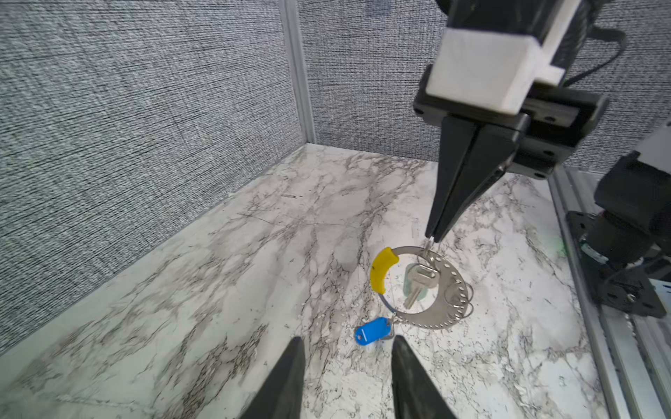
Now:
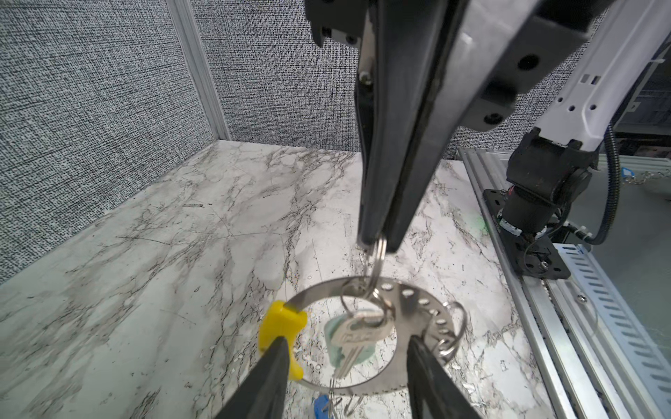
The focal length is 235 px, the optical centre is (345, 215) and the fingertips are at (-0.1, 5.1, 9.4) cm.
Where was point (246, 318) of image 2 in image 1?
[327, 288]
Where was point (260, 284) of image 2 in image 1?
[338, 265]
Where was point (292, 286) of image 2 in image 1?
[364, 271]
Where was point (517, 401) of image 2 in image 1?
[572, 415]
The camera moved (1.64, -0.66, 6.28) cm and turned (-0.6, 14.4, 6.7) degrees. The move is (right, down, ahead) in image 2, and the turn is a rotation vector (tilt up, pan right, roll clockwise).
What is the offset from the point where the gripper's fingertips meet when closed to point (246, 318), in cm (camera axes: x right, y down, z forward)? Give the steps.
In image 1: (327, 288)
Lens distortion: small
Corrected for the turn = (327, 288) rotated by (0.6, -14.4, -6.7) degrees = (275, 294)
Disparity in x = 275 - 246 = 29 px
Pixels from centre = 275 - 345 = -70 px
Depth = (focal length * move right - pixels from centre * move ahead) / disparity = (235 * 1.64 - (-70) * 6.28) / 29 = (385.4 - (-439.6)) / 29 = 825 / 29 = 28.4 cm
Right of the camera ≈ -12.0 cm
Down from the camera ≈ 11.7 cm
Offset = (right, down, depth) - fingertips = (-12.0, 11.7, 28.4) - (-0.1, 5.1, 9.4) = (-11.9, 6.6, 19.0) cm
Is that point where the fingertips would close? no
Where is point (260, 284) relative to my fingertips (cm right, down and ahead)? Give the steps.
In image 1: (338, 265)
Lens distortion: small
Corrected for the turn = (338, 265) rotated by (0.6, -14.4, -6.7) degrees = (283, 268)
Disparity in x = 283 - 260 = 23 px
Pixels from centre = 283 - 345 = -62 px
Depth = (focal length * move right - pixels from centre * move ahead) / disparity = (235 * 1.64 - (-62) * 6.28) / 23 = (385.4 - (-389.36)) / 23 = 774.76 / 23 = 33.7 cm
Right of the camera ≈ -12.2 cm
Down from the camera ≈ 9.3 cm
Offset = (right, down, depth) - fingertips = (-12.2, 9.3, 33.7) - (-0.1, 5.1, 9.4) = (-12.1, 4.2, 24.3) cm
Is that point where the fingertips would close? no
